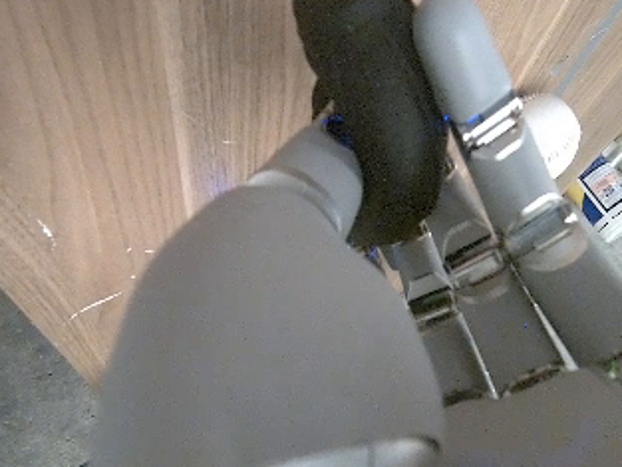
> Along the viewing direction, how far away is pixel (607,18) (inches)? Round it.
Depth: 14 inches.
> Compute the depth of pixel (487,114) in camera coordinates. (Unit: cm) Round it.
I'd say 10 centimeters.
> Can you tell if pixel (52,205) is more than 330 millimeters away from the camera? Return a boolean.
False
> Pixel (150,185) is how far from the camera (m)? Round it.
0.26 meters from the camera.
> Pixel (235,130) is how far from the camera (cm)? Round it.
26 centimeters.
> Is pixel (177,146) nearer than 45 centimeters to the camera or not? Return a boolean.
True
